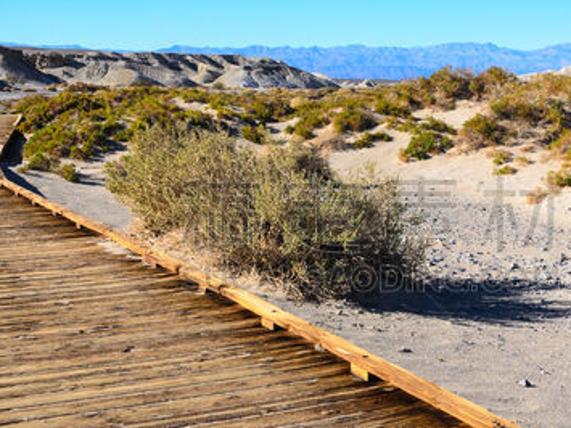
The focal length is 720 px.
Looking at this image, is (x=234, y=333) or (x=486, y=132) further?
(x=486, y=132)

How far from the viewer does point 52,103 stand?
29.1 m

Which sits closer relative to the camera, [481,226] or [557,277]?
[557,277]

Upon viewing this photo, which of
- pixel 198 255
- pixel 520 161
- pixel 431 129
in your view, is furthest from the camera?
pixel 431 129

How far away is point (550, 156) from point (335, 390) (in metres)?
12.5

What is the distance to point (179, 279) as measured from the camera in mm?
6953

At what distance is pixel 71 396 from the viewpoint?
4237 mm

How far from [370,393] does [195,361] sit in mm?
1248

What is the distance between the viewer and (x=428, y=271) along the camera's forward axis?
9.05 meters

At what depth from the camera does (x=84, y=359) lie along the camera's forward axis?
4.88 metres

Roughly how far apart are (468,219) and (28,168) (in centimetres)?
1068

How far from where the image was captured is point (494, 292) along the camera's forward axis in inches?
329

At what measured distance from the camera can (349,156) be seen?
19.2 m

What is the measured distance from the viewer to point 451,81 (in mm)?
21819

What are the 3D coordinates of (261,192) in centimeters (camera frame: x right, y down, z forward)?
(-24, -23, 789)

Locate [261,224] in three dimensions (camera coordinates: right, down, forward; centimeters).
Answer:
(-23, 11, 746)

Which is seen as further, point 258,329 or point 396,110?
point 396,110

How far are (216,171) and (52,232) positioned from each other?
7.50 feet

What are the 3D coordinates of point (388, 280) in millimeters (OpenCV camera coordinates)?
(1168, 753, 8039)

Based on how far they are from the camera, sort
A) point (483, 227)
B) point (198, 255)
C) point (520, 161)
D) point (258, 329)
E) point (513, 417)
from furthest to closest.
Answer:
1. point (520, 161)
2. point (483, 227)
3. point (198, 255)
4. point (258, 329)
5. point (513, 417)

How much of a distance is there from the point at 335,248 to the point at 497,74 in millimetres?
16011

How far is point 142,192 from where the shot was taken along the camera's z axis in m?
9.70

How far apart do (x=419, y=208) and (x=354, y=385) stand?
9946 mm
